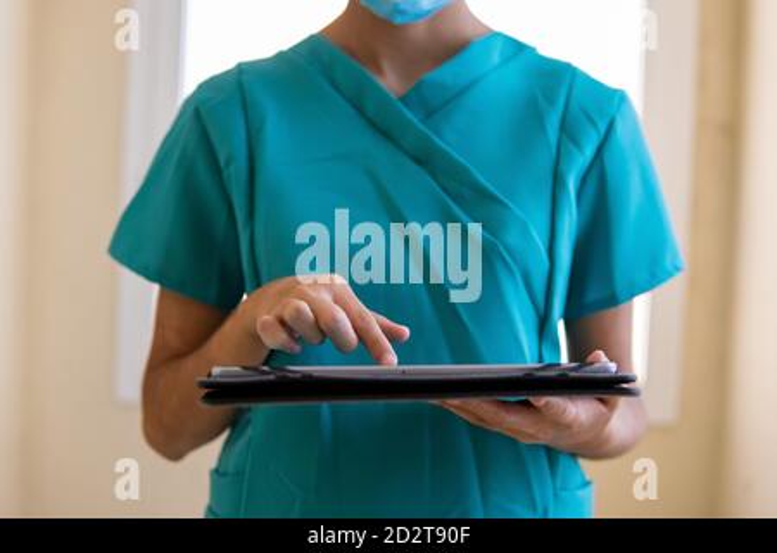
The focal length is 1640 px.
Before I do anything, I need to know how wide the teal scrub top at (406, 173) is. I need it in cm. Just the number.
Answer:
42.0
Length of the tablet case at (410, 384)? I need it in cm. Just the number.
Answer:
27.4
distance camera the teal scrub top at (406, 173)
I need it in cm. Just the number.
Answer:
124.7
